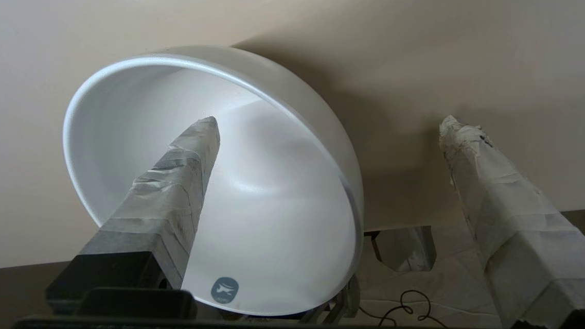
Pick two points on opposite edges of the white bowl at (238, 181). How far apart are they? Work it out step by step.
Physical size ≈ 10.4 cm
Endpoints: (95, 73), (354, 269)
Size in pixels = sqrt((354 - 95)^2 + (269 - 73)^2) = 325 px
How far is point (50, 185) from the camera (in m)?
0.231
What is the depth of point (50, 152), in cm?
21.3
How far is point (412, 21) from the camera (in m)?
0.124
